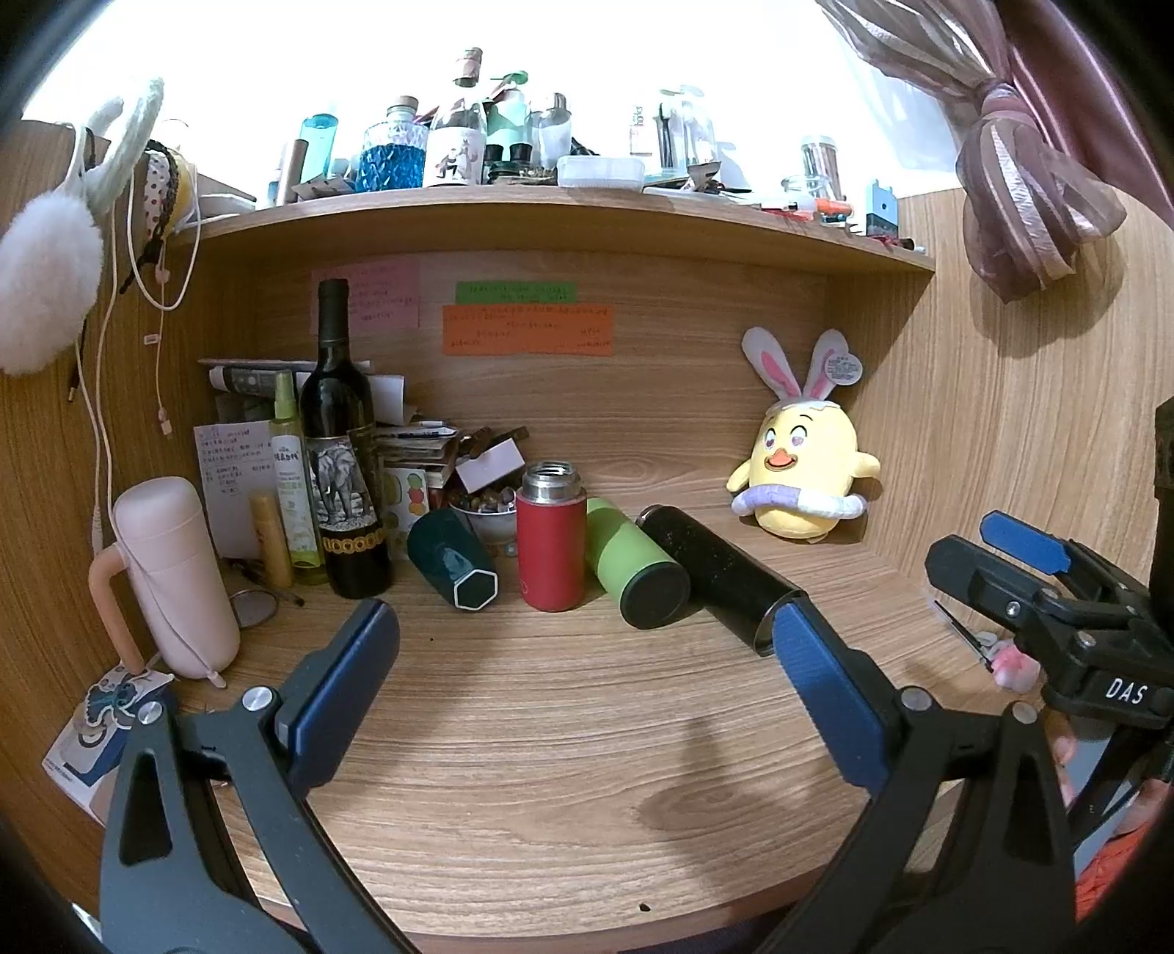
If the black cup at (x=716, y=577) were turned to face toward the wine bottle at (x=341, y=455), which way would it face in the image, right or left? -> Left.
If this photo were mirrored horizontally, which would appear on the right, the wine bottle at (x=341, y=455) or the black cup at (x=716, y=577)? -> The wine bottle.
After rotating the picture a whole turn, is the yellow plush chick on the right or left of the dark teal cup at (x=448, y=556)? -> Right.
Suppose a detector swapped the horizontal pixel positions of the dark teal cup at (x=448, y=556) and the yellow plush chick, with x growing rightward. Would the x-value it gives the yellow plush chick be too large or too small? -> Too small.
